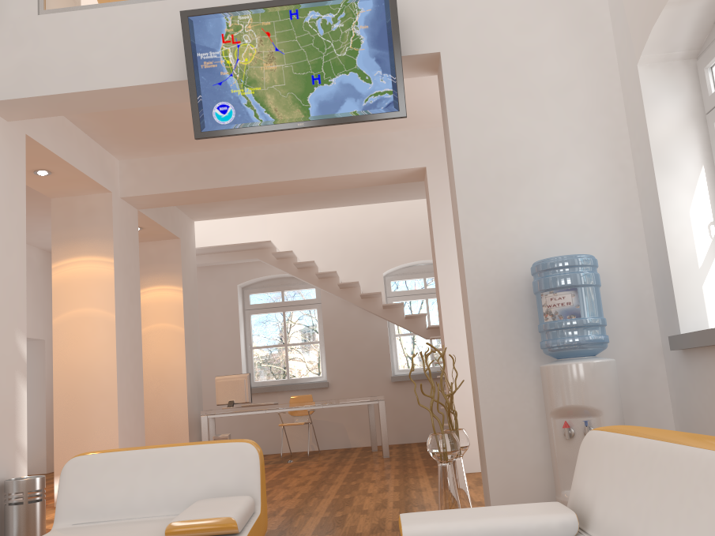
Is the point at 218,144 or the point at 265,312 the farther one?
the point at 265,312

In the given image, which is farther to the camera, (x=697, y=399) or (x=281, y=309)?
(x=281, y=309)

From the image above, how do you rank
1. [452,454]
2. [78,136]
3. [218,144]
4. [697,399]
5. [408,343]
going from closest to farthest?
[697,399] < [452,454] < [78,136] < [218,144] < [408,343]

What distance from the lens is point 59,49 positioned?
480cm

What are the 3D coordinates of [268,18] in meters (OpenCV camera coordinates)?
(-0.57, -1.60, 4.48)

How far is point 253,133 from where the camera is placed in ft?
14.9

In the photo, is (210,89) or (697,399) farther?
(210,89)

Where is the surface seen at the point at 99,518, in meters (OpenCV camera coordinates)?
(-1.13, 1.10, 3.05)

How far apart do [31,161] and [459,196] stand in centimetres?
377

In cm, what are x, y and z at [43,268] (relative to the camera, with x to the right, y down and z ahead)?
(-488, 0, 1084)

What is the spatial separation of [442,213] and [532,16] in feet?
8.50

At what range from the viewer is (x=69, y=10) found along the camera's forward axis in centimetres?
486

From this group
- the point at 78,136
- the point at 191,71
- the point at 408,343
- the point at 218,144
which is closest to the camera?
the point at 191,71

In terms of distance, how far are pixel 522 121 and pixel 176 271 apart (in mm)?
5803

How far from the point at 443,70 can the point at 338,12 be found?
0.78m

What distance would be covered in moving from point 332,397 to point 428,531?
28.3 feet

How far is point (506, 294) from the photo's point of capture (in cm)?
434

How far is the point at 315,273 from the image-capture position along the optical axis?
981cm

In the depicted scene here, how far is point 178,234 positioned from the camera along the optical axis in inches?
358

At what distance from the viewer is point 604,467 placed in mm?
2108

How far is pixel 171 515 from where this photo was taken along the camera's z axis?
3.06 m

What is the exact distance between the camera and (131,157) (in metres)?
7.19

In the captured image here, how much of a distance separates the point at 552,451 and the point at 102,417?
445cm
